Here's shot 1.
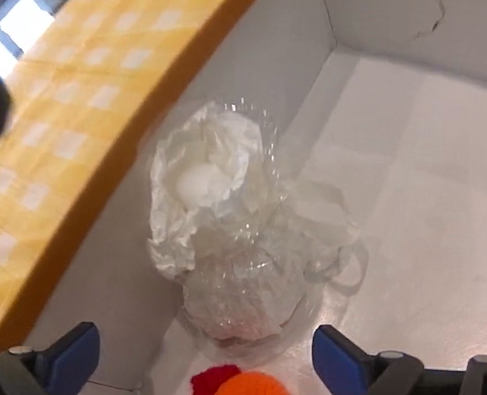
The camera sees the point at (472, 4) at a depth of 8.6 in.
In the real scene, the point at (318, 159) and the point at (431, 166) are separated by 2.9 in, point to point.
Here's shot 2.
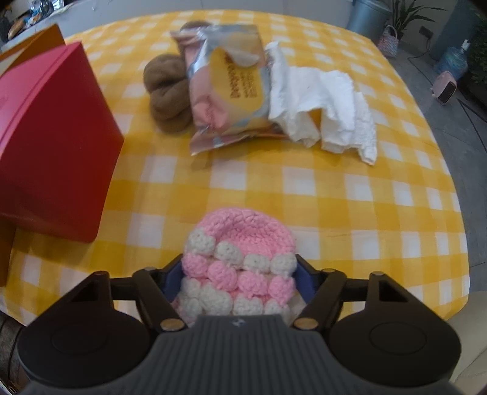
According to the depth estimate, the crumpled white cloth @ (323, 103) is 7.2 in from the camera.
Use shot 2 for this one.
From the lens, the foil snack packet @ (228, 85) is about 6.8 in away.
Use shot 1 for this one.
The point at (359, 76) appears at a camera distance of 11.9 in.
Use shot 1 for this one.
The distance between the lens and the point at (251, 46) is 9.3 in.
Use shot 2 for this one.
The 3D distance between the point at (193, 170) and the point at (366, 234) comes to 6.8 in.
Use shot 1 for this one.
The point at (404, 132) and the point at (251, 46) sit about 4.5 in from each other.
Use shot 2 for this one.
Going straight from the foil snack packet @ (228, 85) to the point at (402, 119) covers 10.7 in.
